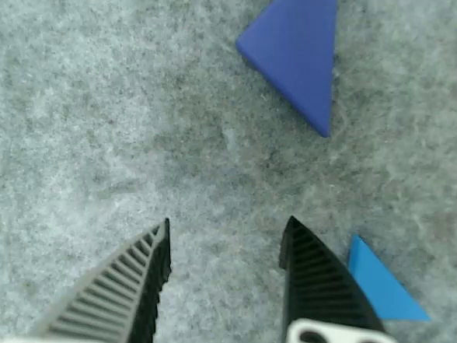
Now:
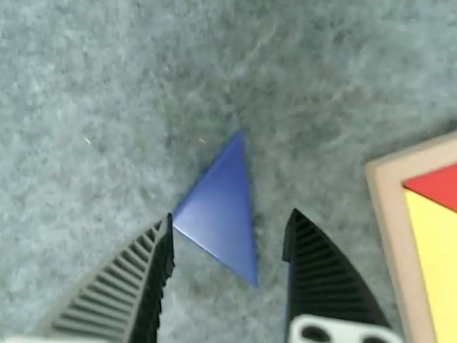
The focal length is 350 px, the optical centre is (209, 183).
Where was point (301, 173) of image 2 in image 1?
[391, 5]
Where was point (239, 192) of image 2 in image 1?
[323, 8]
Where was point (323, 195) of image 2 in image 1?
[413, 37]
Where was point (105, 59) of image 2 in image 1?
out of view
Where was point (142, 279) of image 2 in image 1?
on the gripper
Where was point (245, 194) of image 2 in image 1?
[330, 11]
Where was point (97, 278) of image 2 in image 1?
on the gripper
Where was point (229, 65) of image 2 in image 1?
out of view
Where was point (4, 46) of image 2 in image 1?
out of view
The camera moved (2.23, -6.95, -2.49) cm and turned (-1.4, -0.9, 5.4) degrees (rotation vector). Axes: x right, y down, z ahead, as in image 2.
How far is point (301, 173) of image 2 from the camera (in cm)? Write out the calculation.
Same point in image 1: (391, 5)
Lens distortion: small
With the camera's turn undone = (391, 5) rotated by (1.4, 0.9, -5.4) degrees = (382, -24)
Shift in y = -24 - 173 = -197 px
Pixels from centre = -24 - 183 = -207 px
Depth = (focal length · move down - pixels from centre · move ahead) / shift = (350 · (-6.95) - (-207) · (-2.49)) / (-197) = (-2432.5 - 515.43) / (-197) = -2947.93 / (-197) = 15.0 cm
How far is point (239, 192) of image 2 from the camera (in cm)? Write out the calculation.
Same point in image 1: (323, 8)
Lens distortion: small
With the camera's turn undone = (323, 8) rotated by (1.4, 0.9, -5.4) degrees = (313, -14)
Shift in y = -14 - 192 = -206 px
Pixels from centre = -14 - 183 = -197 px
Depth = (focal length · move down - pixels from centre · move ahead) / shift = (350 · (-6.95) - (-197) · (-2.49)) / (-206) = (-2432.5 - 490.53) / (-206) = -2923.03 / (-206) = 14.2 cm
